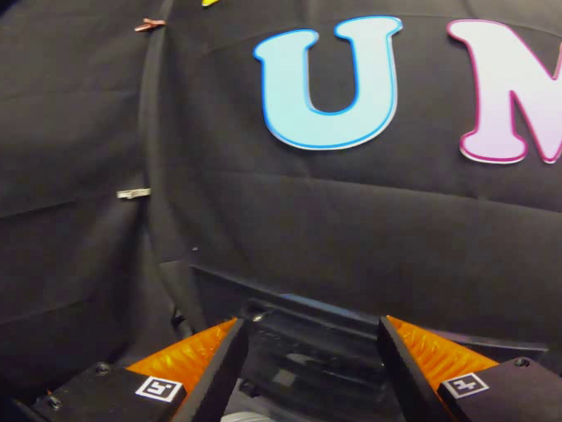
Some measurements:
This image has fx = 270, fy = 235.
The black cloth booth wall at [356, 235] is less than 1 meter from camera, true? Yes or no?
Yes.
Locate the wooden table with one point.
No wooden table in view, so I can't say.
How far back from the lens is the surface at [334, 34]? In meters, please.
Depth: 0.424 meters.
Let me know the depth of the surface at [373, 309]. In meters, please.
Estimated at 0.521 meters.
